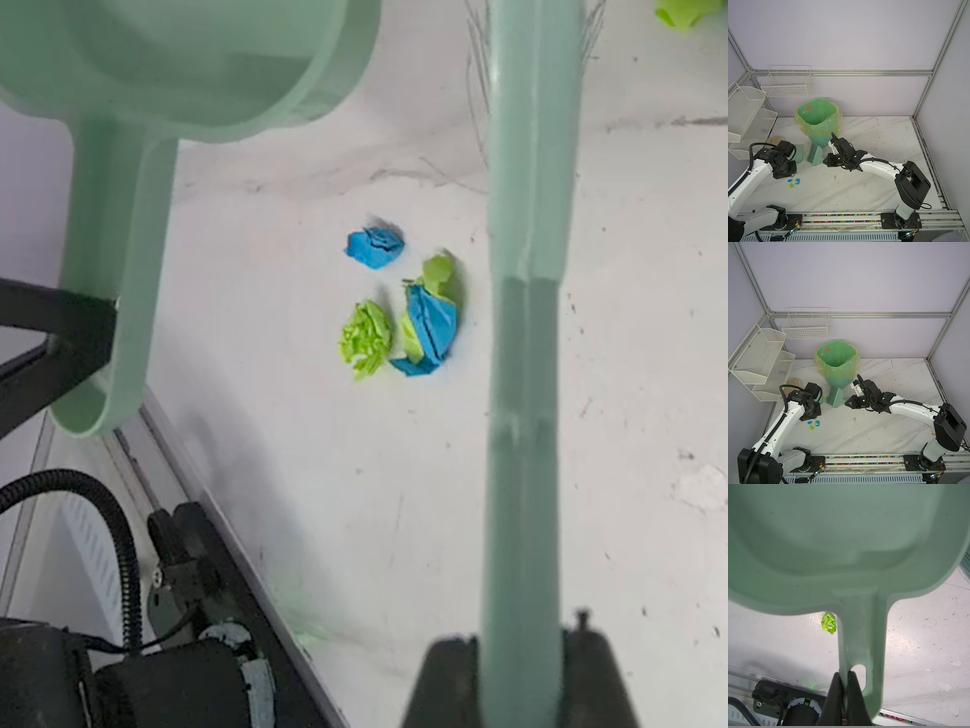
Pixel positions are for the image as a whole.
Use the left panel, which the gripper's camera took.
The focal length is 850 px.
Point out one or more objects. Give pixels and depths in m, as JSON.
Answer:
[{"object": "matching brush", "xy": [533, 119], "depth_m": 0.084}]

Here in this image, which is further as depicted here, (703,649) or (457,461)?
(457,461)

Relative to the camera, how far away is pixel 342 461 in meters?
0.384

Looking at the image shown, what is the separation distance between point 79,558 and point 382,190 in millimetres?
364

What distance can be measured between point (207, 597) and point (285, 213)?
178 millimetres

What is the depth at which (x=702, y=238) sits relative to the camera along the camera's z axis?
9.28 inches

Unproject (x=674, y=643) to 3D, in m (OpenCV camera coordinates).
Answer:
(0.090, 0.074, 0.250)

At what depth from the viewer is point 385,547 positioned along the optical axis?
0.360 m

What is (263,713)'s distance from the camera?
0.408 m

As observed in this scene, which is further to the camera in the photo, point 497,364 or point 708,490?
point 708,490

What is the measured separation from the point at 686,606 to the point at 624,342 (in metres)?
0.072

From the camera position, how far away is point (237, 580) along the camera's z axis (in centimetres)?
45.1

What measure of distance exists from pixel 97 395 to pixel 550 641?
0.186m

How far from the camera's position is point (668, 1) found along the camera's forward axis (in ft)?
0.757

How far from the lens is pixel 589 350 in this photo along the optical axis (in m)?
0.272

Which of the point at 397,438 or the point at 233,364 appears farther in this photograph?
the point at 233,364

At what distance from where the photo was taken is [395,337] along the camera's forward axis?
1.158 feet

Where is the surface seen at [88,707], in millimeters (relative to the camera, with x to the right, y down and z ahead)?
(-97, 115, 368)
